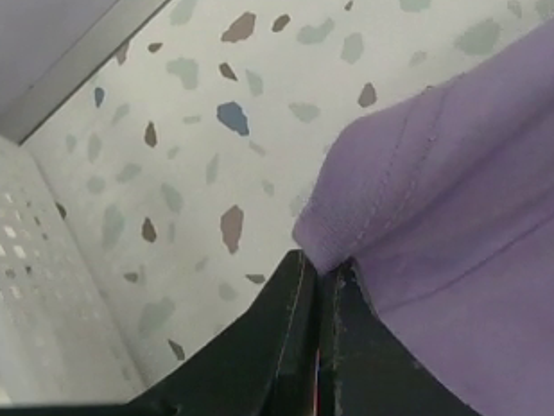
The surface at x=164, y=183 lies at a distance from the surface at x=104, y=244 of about forty-eight millimetres.
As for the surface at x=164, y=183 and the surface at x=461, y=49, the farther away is the surface at x=164, y=183.
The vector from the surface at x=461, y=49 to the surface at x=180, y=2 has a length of one hundred fifty millimetres.
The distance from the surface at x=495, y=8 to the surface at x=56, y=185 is two hundred fifty millimetres.
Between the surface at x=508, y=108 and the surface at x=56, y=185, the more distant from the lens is the surface at x=56, y=185.
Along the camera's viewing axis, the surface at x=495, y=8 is two hundred eighty-one millimetres out.
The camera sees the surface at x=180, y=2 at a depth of three hundred fifty-seven millimetres.
